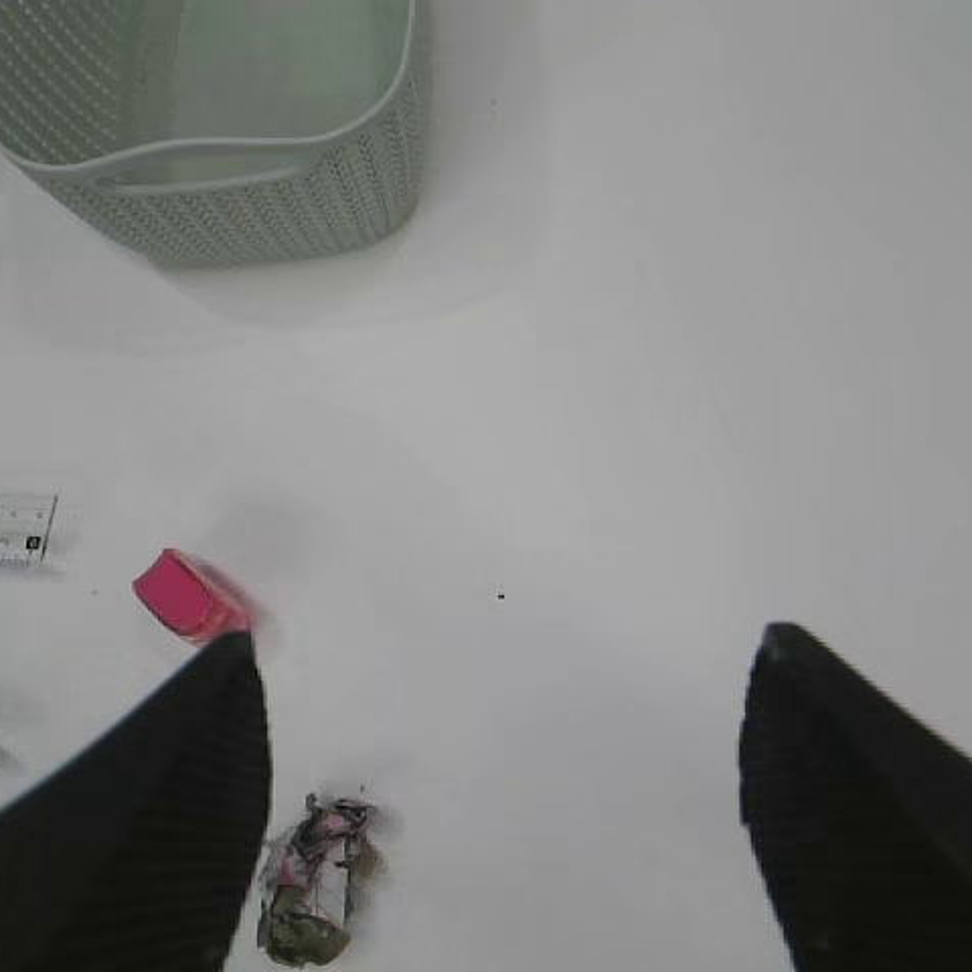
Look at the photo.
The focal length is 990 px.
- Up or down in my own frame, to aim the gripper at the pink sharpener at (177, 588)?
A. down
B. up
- A
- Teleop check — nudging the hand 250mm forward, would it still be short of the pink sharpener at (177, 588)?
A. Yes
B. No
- B
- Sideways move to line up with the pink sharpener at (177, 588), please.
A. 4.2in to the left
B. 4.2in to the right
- A
